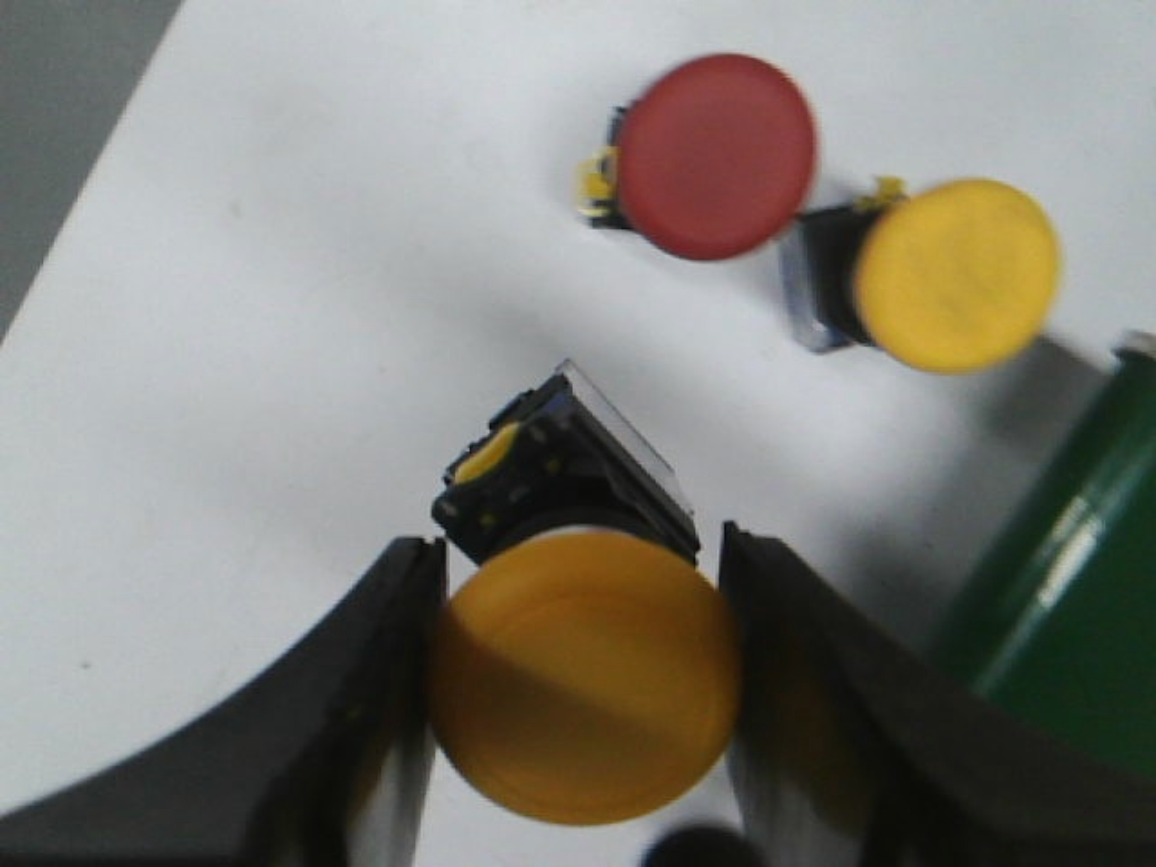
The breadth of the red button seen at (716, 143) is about 4 cm.
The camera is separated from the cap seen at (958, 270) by 17 cm.
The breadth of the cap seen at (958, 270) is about 4 cm.
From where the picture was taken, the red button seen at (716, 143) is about 17 cm away.
